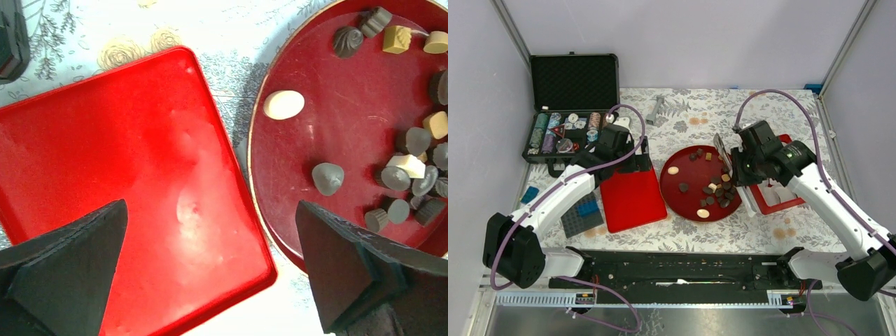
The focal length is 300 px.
> What depth would a depth sensor at the camera report for the flat red lid at 93,161 (centimetres)? Just the number.
25.6
> What depth would a depth sensor at the camera report for the spot at 385,91 (centimetres)? Just the number.
32.5
> What depth would a depth sensor at the camera report for the spot at 392,181 (centimetres)? Just the number.
32.0
> What depth would a depth sensor at the camera report for the spot at 106,222 (centimetres)? Just the number.
12.0
